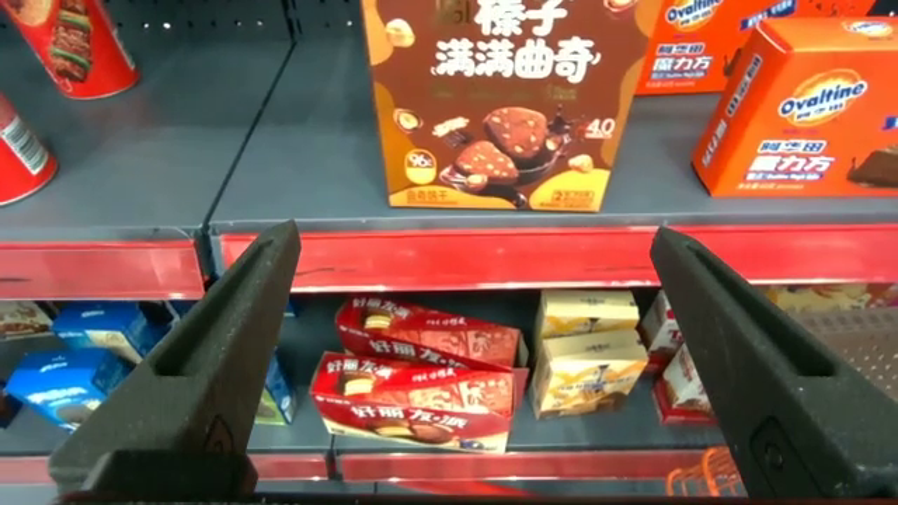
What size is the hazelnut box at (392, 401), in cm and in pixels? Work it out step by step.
True size ≈ 23.5 cm
Edges: (310, 392), (511, 414)
Size in the image = √((511 - 310)² + (414 - 392)²) = 202 px
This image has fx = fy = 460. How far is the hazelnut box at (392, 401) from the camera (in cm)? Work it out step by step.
Depth = focal length · true size / size in the image = 460 · 23.5 / 202 = 53.5 cm
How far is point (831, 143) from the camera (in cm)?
26.9
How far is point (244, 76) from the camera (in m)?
0.438
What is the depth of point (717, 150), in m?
0.289
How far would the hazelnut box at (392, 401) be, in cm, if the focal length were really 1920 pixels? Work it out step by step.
Depth = focal length · true size / size in the image = 1920 · 23.5 / 202 = 223.4 cm
